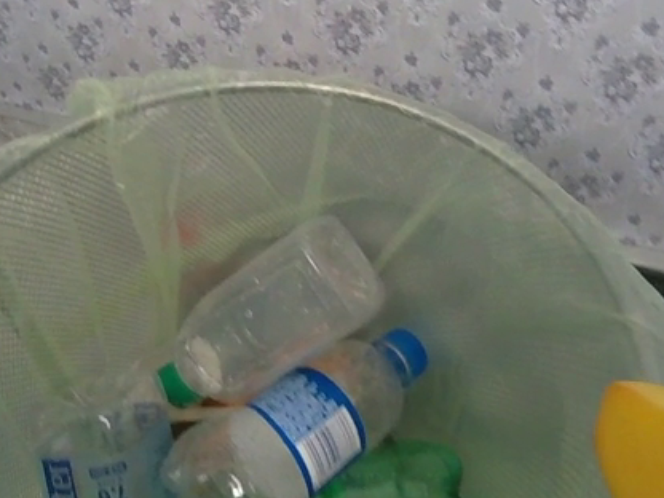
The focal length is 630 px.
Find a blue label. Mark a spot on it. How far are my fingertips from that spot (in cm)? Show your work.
Where the fingertips would meet: at (291, 418), depth ≈ 9.3 cm
Blue label: at (305, 406), depth ≈ 29.9 cm
Ahead = object depth - fingertip depth = 29.9 - 9.3 = 20.6 cm
Right of the fingertips ≈ 0.9 cm
Down from the fingertips ≈ 7.2 cm
Distance = √(ahead² + right² + down²) = √(20.6² + 0.9² + 7.2²) = 21.8 cm
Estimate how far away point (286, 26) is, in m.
0.58
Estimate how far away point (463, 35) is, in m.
0.53
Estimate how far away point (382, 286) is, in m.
0.33
